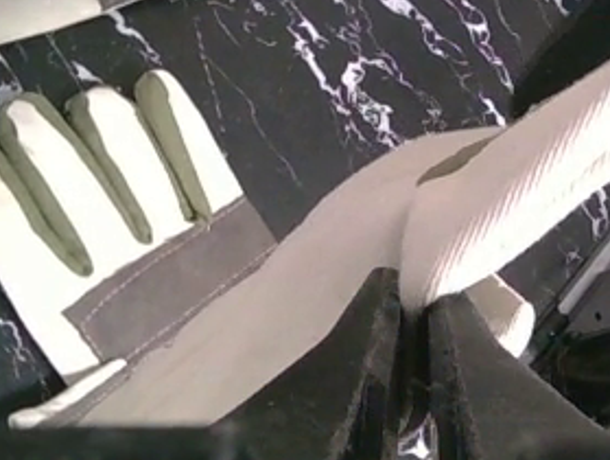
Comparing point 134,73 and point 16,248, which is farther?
point 134,73

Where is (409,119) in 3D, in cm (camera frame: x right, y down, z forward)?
(7.1, -7.5, 57.2)

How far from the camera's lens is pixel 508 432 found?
0.256ft

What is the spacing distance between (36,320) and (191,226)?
0.09 meters

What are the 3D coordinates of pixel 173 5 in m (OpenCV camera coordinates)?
(-0.074, -0.128, 0.495)

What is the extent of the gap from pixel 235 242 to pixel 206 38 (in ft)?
0.41

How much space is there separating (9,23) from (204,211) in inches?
5.15

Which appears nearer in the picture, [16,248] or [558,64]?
[558,64]

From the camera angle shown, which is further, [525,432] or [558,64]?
[558,64]

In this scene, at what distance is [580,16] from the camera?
0.22 metres

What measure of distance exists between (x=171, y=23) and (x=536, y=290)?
0.30 meters

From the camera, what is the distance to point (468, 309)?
12.0 centimetres

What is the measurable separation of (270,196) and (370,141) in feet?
0.29

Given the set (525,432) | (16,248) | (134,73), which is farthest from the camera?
(134,73)

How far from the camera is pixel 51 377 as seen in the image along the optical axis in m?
0.41

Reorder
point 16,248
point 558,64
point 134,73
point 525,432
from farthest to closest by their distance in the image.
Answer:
point 134,73 > point 16,248 > point 558,64 > point 525,432

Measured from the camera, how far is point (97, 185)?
0.42 metres

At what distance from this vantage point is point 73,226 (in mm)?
416

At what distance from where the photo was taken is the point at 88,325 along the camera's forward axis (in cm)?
41.1

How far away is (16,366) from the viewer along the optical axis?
0.40 meters

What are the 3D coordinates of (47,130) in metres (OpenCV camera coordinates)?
(-0.119, -0.047, 0.415)

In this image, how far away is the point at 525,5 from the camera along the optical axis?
0.68 m

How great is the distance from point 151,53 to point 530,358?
12.39 inches
